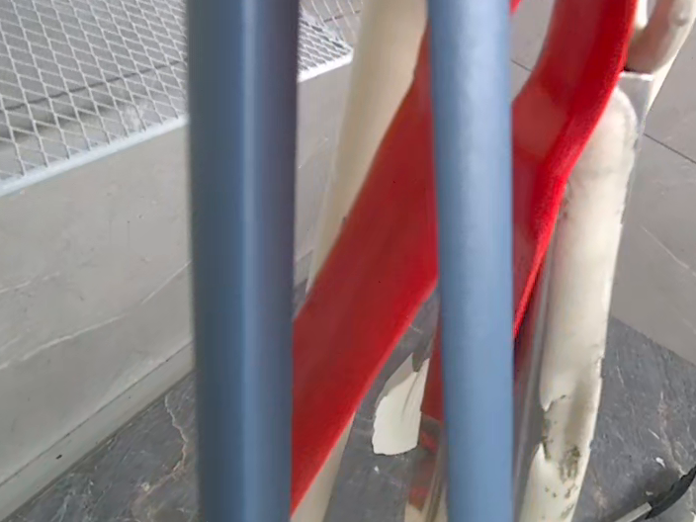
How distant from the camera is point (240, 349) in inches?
2.61

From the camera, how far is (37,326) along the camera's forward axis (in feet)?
1.45

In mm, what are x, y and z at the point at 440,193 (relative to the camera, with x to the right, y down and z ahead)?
(9, -6, 63)

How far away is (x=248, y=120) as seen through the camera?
0.204 feet

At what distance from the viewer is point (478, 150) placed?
0.06 metres

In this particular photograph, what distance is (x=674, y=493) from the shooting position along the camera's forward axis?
53.1cm

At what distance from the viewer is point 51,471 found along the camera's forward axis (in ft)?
1.53

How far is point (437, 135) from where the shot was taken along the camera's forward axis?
0.06 m

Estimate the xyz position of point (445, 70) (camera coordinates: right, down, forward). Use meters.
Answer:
(0.009, -0.016, 0.060)

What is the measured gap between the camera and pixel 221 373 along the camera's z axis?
67 millimetres

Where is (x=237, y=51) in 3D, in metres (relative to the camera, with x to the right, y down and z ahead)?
(-0.008, -0.016, 0.061)

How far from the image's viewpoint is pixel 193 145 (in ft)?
0.21
